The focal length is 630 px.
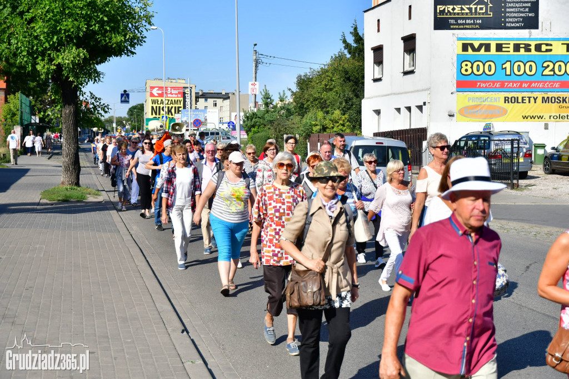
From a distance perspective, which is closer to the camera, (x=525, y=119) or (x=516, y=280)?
(x=516, y=280)

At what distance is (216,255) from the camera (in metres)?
10.5

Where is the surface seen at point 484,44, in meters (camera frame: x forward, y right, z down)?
(33.81, 10.68, -7.72)

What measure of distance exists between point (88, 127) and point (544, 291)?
769 inches

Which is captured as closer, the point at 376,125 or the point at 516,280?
the point at 516,280

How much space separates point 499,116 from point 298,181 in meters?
26.8

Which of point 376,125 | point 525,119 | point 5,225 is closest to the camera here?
point 5,225

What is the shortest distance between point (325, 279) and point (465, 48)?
3191 centimetres

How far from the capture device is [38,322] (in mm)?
6121

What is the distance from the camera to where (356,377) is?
5047 millimetres

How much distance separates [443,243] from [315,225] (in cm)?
163

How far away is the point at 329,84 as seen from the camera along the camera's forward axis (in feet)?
181

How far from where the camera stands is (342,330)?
4285 mm

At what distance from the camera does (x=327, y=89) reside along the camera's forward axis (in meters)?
55.6

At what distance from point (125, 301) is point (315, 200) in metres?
3.53

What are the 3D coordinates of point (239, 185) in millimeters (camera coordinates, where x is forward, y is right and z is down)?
(7496, -529, -43)

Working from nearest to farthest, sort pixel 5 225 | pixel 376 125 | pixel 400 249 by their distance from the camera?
pixel 400 249
pixel 5 225
pixel 376 125

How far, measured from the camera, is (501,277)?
508 centimetres

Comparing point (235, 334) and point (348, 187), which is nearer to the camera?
point (235, 334)

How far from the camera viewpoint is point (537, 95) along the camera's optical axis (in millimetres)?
33750

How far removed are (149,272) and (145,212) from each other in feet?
20.6

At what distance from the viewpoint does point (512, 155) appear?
21.7 metres

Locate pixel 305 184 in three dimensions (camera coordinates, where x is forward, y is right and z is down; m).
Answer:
(8.16, 0.27, -0.06)
